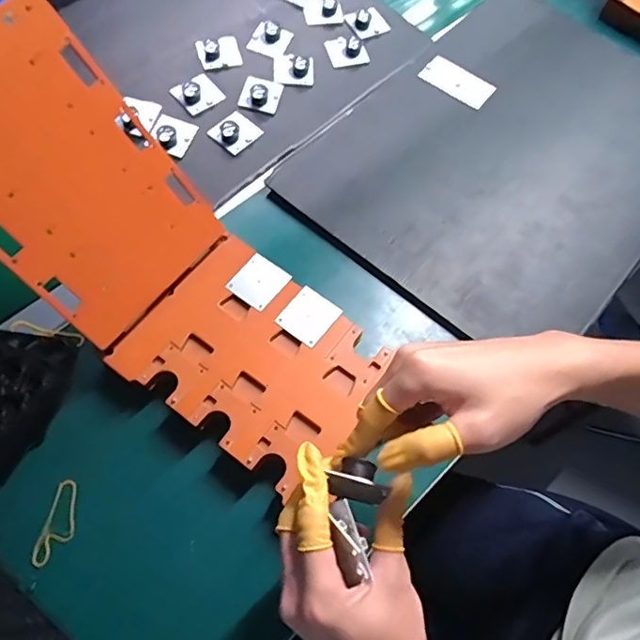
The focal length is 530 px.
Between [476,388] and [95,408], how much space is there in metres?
0.337

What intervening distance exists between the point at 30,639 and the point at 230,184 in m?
0.450

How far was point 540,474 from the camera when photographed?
1.071 m

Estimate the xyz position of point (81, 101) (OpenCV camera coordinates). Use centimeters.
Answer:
(-18.8, -17.1, 42.2)

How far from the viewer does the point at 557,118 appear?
624 mm

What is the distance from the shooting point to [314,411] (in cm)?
45.5

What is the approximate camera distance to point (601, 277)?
1.788 feet

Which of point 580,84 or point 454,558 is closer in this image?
point 454,558

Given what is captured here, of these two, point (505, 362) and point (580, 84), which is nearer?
point (505, 362)

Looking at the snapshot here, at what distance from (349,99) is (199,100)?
180mm

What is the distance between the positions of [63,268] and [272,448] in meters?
0.224

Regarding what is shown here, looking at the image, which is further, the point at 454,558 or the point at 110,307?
the point at 454,558

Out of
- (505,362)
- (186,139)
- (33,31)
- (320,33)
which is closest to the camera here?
(505,362)

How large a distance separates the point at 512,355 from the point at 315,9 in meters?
0.576

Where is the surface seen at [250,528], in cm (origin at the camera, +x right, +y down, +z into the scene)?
(-6.0, 17.9, 44.6)

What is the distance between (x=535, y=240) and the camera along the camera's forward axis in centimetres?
56.5

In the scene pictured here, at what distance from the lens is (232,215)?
0.580 meters

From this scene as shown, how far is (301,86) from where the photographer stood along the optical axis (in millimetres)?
646

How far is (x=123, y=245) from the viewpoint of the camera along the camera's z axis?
0.457m

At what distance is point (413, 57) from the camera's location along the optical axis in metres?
0.678

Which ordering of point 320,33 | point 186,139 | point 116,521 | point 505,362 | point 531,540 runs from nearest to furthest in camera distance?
point 505,362 → point 116,521 → point 531,540 → point 186,139 → point 320,33

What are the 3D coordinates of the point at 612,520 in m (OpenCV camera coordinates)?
(0.312, 0.214, 0.548)

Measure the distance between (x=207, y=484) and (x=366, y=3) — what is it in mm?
625
